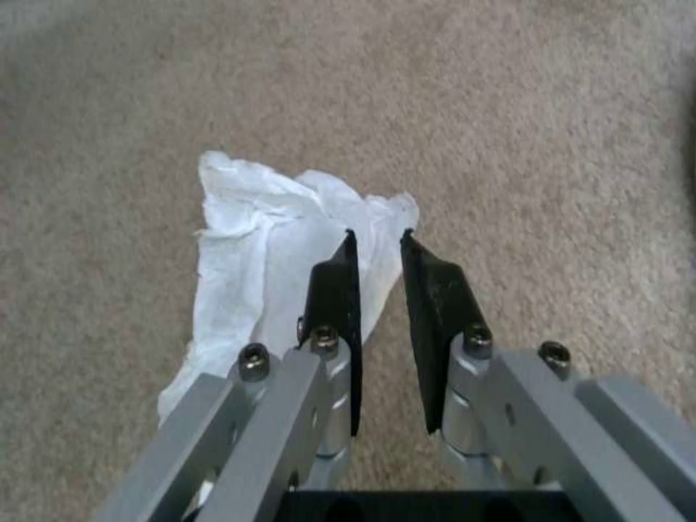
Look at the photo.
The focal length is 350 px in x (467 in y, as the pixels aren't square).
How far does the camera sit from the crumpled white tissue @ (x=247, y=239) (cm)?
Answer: 16.2 centimeters or so.
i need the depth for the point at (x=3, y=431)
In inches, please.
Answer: Somewhere near 5.8 inches.
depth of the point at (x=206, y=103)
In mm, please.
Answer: Its depth is about 207 millimeters.
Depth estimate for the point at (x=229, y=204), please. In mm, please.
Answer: Close to 162 millimeters.
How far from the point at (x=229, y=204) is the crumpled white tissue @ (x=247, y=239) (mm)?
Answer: ~15 millimeters
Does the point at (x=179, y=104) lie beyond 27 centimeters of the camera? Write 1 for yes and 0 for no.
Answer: 0
